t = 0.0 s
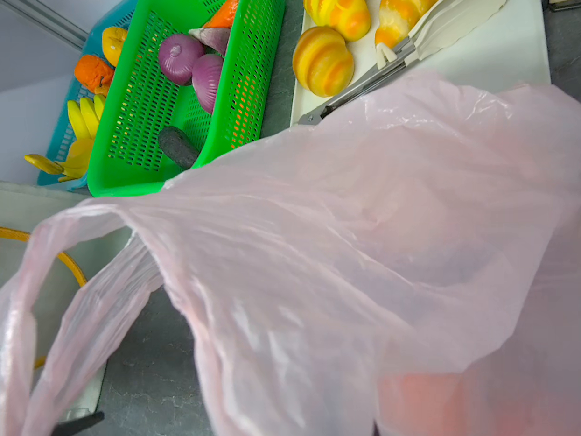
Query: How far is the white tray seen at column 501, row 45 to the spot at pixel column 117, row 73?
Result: 529 millimetres
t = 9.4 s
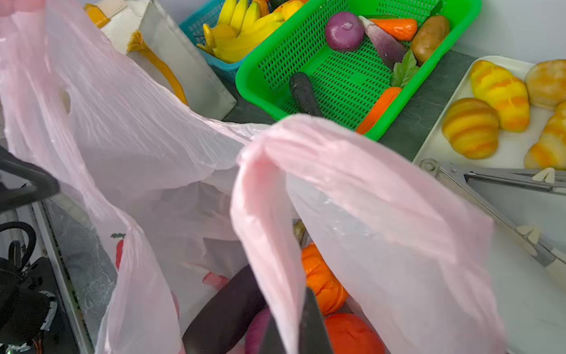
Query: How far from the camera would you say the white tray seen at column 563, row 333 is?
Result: 305 millimetres
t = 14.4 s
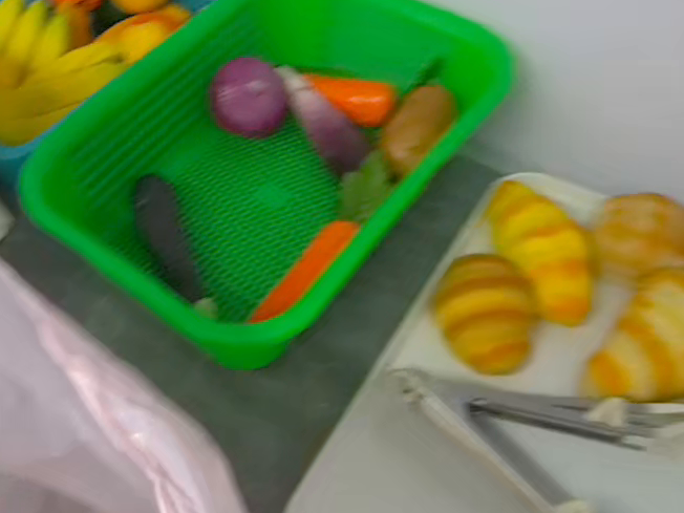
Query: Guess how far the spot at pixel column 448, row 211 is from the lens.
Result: 641 millimetres
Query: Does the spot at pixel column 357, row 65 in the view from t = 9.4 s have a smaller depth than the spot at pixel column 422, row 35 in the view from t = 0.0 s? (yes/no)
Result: no
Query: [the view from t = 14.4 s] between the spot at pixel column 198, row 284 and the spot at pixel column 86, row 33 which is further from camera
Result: the spot at pixel column 86, row 33
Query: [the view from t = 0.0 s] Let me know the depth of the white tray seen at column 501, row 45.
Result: 256 millimetres
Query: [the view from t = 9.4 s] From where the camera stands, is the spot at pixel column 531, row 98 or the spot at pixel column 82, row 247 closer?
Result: the spot at pixel column 531, row 98
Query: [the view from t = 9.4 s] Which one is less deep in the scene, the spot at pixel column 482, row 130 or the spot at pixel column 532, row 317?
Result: the spot at pixel column 532, row 317
